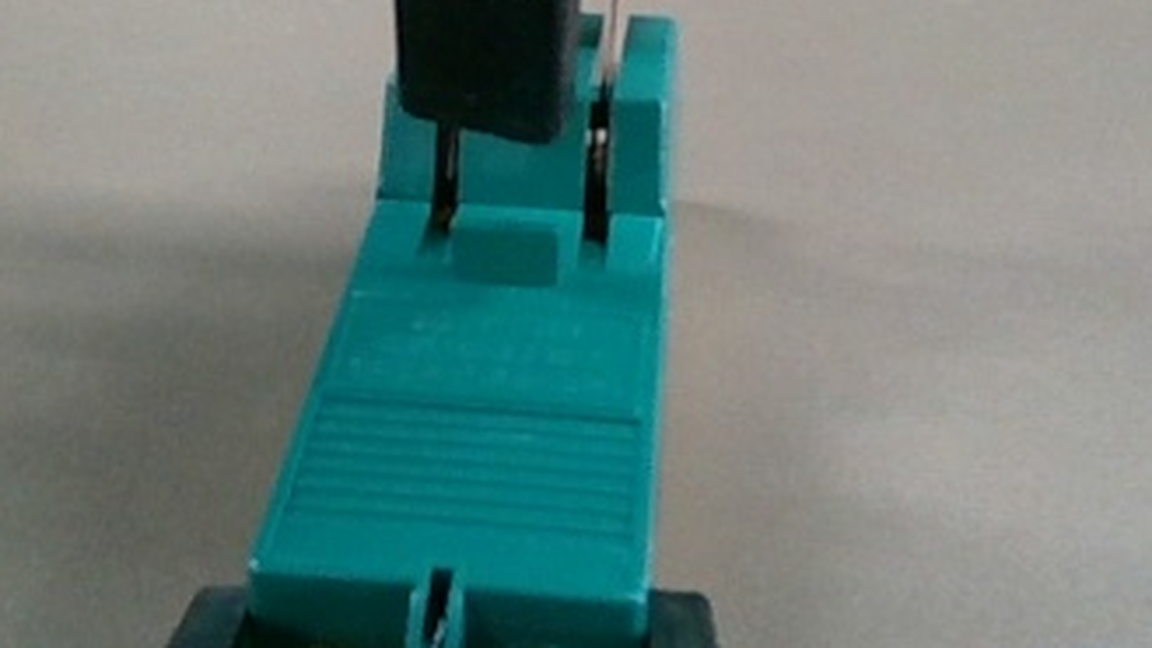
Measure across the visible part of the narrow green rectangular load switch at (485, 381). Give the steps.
True size ≈ 4.1 cm
Endpoints: (321, 371), (656, 393)
Size in pixels = √((656 − 321)² + (393 − 371)²) = 336 px
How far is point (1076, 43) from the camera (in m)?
0.31
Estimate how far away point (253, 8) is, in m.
0.32
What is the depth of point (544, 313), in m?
0.18
